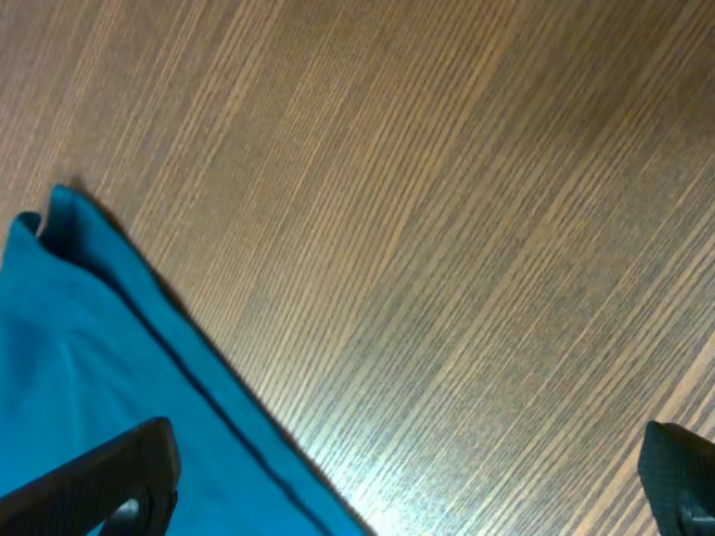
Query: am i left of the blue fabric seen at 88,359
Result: no
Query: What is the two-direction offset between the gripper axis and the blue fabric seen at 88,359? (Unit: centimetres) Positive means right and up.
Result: (-18.0, -8.2)
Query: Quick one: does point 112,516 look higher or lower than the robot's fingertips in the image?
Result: lower
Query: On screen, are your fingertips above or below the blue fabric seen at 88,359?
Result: below
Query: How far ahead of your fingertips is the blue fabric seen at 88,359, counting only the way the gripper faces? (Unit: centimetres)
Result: 14.1
